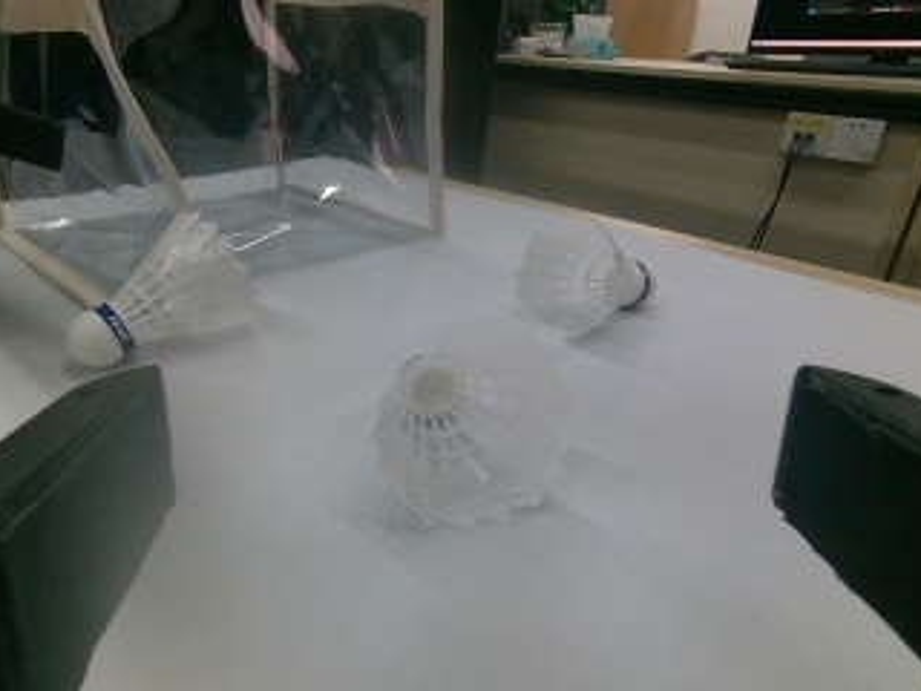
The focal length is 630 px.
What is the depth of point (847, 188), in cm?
129.1
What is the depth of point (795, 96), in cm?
129.4
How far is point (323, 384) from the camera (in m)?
0.27
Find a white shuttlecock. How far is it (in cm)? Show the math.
Pixel: (182, 300)
Edge pixels: (119, 361), (234, 249)
Size in the image = sqrt((234 - 119)^2 + (361 - 249)^2) = 161 px
True size: about 7.7 cm
Distance = focal length * true size / size in the image = 630 * 7.7 / 161 = 30.1 cm
